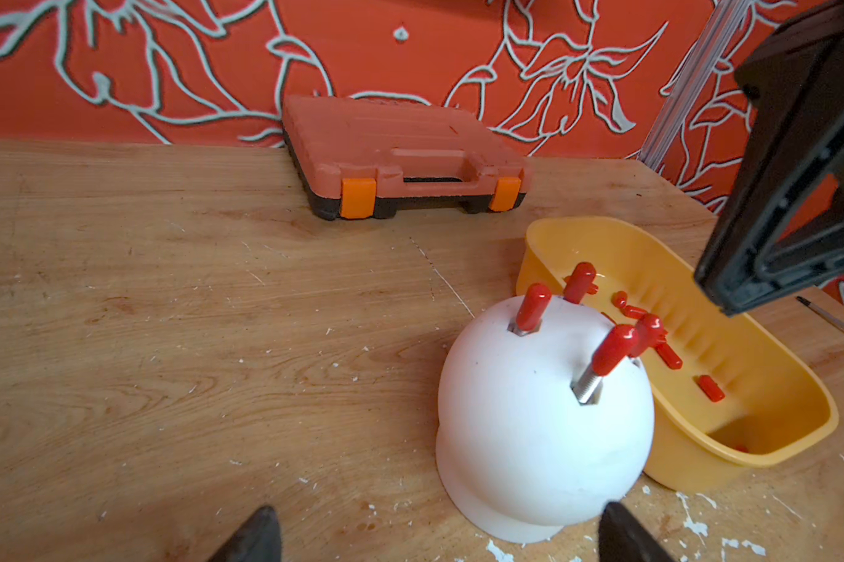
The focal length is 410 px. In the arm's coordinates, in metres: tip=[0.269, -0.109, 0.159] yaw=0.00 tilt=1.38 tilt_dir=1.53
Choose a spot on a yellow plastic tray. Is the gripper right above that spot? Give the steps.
Yellow plastic tray: pixel (775, 415)
Where the gripper would land: below the image
Error right in the image ≈ 0.304 m
Error up in the image ≈ 0.157 m
Image right, in the arm's axes = (cos(yaw), sin(yaw)) = (cos(0.00), sin(0.00)) = (1.000, 0.000)
Image up, in the arm's axes = (-sin(yaw), cos(yaw)) = (0.000, 1.000)
Move = error right × image right + error up × image up = 0.304 × (1.000, 0.000) + 0.157 × (0.000, 1.000) = (0.304, 0.157) m
Goal = tip + move = (0.269, -0.109) + (0.304, 0.157) = (0.573, 0.048) m
Length of the move = √(0.304² + 0.157²) = 0.342 m
Lined up (within 0.02 m)? 0.342 ≥ 0.02, so no
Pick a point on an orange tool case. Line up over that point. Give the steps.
Orange tool case: pixel (381, 157)
Where the gripper would land: below the image
Error right in the image ≈ -0.040 m
Error up in the image ≈ 0.375 m
Image right, in the arm's axes = (cos(yaw), sin(yaw)) = (cos(0.00), sin(0.00)) = (1.000, 0.000)
Image up, in the arm's axes = (-sin(yaw), cos(yaw)) = (0.000, 1.000)
Move = error right × image right + error up × image up = -0.040 × (1.000, 0.000) + 0.375 × (0.000, 1.000) = (-0.040, 0.375) m
Goal = tip + move = (0.269, -0.109) + (-0.040, 0.375) = (0.229, 0.266) m
Length of the move = √((-0.040)² + 0.375²) = 0.377 m
Already lined up (within 0.02 m)? 0.377 ≥ 0.02, so no
